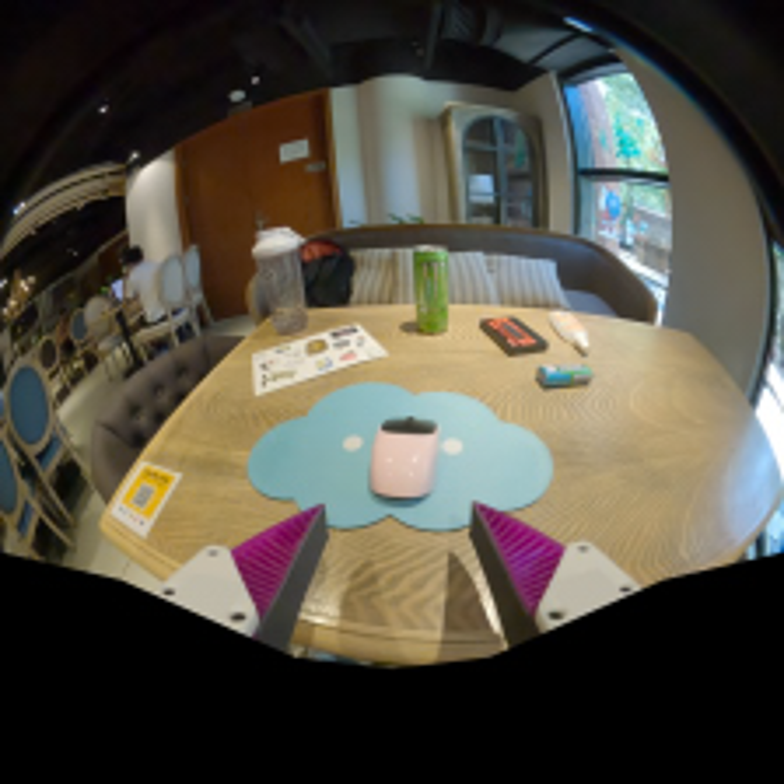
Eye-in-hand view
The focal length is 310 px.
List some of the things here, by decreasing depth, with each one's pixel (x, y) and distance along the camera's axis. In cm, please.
black backpack: [327, 271], 135.1 cm
striped cushion: [372, 281], 131.9 cm
striped cushion: [470, 281], 118.9 cm
striped cushion: [519, 281], 116.9 cm
white sticker sheet: [337, 348], 51.2 cm
clear plastic bottle: [278, 250], 48.1 cm
black and red box: [509, 334], 48.0 cm
green drink can: [428, 264], 46.0 cm
blue cylindrical tube: [554, 376], 36.8 cm
blue cloud-shaped mat: [320, 456], 30.9 cm
pink computer mouse: [404, 453], 26.3 cm

